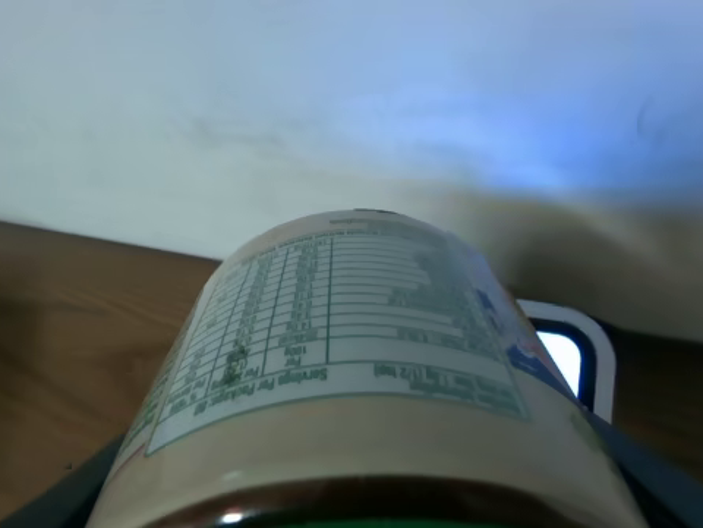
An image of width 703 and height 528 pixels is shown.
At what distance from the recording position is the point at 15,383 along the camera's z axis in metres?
0.38

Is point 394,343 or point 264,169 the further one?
point 264,169

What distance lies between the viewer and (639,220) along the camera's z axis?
20.0 cm

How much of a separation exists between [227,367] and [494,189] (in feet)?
0.56

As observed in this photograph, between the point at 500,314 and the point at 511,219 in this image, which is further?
the point at 511,219

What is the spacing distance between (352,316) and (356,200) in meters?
0.18

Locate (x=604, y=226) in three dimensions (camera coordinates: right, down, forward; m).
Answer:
(0.112, -0.016, 0.210)

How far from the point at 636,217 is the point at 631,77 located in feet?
0.24

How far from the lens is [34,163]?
1.207 feet

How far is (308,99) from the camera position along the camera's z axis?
0.640ft

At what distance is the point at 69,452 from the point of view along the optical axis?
0.34 m

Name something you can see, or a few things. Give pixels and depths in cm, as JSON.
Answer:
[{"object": "cream-colored jar", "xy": [353, 367], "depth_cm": 5.7}, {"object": "small white scanner", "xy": [568, 352], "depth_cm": 20.4}, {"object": "pale wall", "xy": [249, 88], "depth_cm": 20.3}]

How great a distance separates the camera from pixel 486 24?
14.3 cm

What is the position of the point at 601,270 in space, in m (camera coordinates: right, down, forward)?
(0.126, 0.003, 0.239)

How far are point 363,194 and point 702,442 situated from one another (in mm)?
222

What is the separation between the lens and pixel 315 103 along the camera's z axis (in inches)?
7.69

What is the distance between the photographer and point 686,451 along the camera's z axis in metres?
0.25
